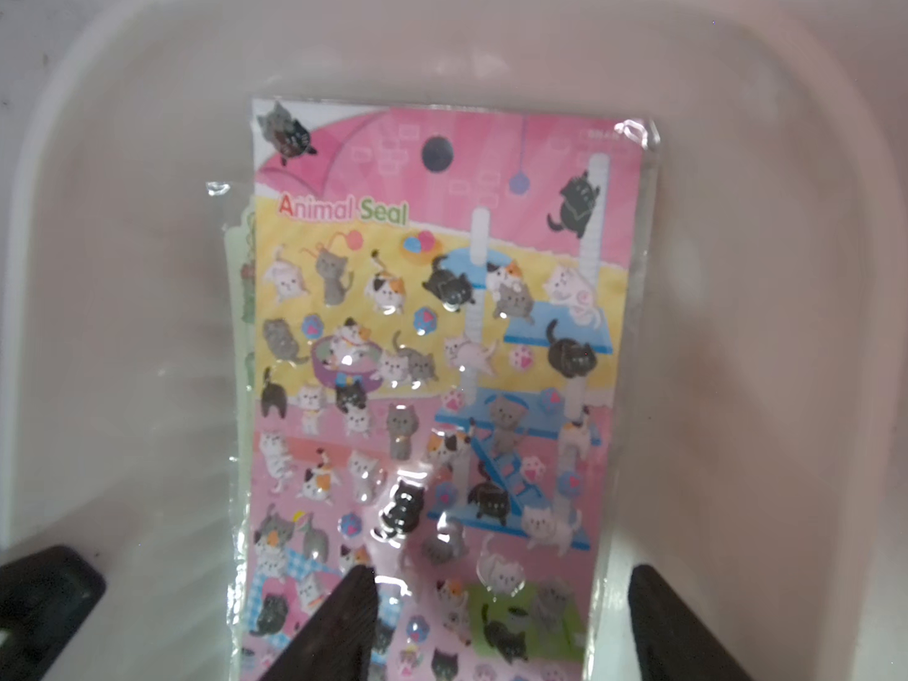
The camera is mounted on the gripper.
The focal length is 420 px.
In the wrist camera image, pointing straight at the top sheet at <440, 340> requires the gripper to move up.
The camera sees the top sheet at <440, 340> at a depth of 4.3 inches.
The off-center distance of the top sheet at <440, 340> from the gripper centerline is 0.7 inches to the left.
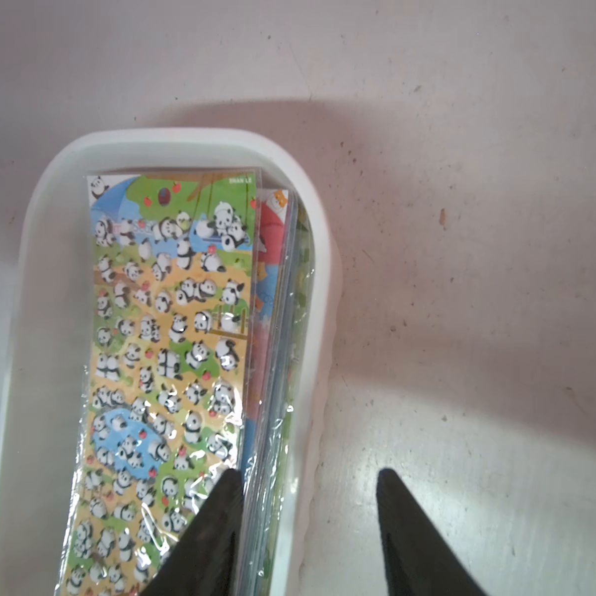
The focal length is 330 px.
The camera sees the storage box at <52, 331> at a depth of 7.6 inches.
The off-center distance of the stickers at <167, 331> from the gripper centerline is 3.0 inches to the left.
